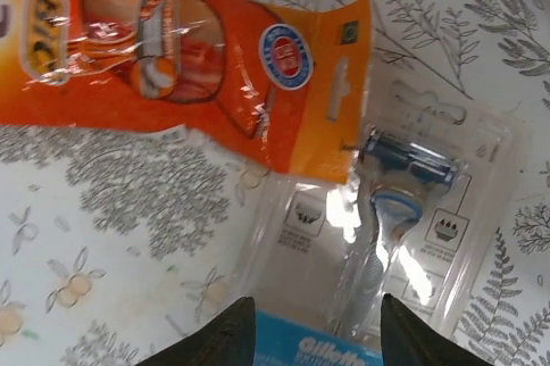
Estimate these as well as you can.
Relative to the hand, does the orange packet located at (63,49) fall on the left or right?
Left
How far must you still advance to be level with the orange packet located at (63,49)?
2.9 inches
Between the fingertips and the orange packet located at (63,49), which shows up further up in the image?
The orange packet located at (63,49)
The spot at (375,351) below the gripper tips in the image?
Yes
